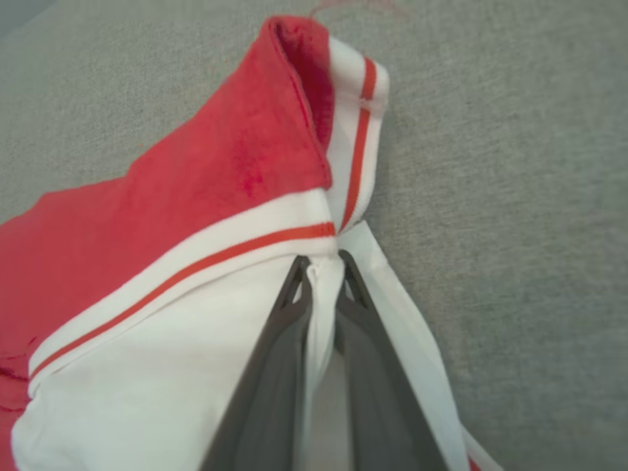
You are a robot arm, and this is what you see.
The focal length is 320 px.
The distance between the lens and pixel (517, 84) is 11 cm.
The depth of pixel (118, 312) minus the depth of pixel (524, 211) comes out to 3 cm.
The depth of pixel (443, 216) is 11 cm.
